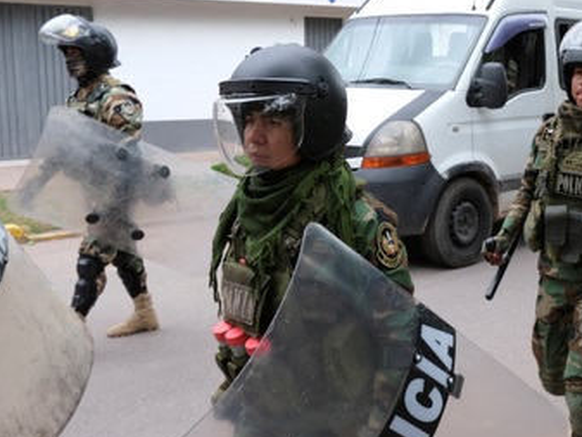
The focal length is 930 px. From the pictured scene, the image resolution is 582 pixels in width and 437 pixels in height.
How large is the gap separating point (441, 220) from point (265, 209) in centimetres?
513

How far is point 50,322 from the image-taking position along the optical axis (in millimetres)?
2811

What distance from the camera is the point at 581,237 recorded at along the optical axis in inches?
135

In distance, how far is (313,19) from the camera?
58.8 ft

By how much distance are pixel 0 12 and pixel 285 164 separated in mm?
12984

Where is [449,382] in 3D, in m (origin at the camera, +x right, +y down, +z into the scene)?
(0.35, 0.36, 2.02)

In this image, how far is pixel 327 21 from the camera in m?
18.2

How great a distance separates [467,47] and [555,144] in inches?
155

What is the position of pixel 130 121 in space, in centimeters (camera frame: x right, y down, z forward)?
(-83, -51, 502)

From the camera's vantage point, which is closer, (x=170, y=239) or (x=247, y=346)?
(x=247, y=346)

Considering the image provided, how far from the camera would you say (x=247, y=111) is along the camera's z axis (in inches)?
89.9

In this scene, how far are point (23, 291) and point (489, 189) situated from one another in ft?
18.2

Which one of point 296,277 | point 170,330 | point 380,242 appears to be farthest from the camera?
point 170,330

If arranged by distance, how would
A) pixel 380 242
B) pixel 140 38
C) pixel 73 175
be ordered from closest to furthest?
pixel 380 242 < pixel 73 175 < pixel 140 38

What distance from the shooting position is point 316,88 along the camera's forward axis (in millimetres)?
2245

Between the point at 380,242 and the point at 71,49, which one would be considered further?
the point at 71,49

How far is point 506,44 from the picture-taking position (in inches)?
297

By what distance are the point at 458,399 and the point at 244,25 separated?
15.3 meters

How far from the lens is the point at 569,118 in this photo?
354cm

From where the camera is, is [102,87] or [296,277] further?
[102,87]

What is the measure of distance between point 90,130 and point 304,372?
3139 millimetres

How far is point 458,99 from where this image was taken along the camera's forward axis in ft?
23.7

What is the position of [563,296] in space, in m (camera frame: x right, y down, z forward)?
(1.06, 0.30, 3.52)
